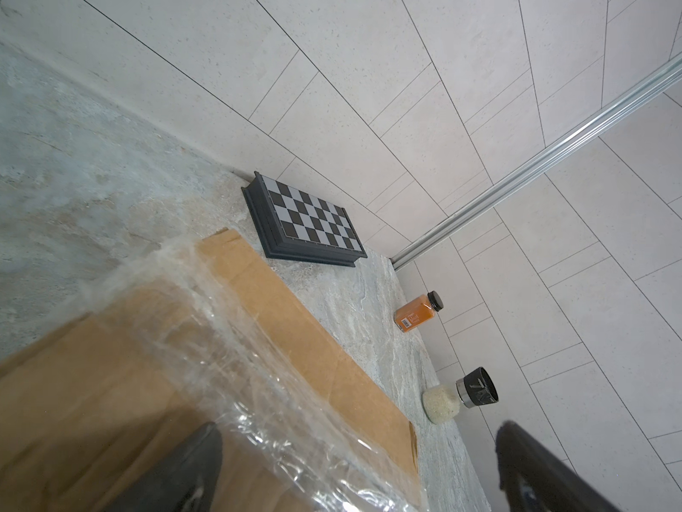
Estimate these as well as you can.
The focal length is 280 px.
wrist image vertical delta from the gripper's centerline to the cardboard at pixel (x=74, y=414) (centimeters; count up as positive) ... +2.3
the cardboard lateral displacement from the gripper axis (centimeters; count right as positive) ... -7.4
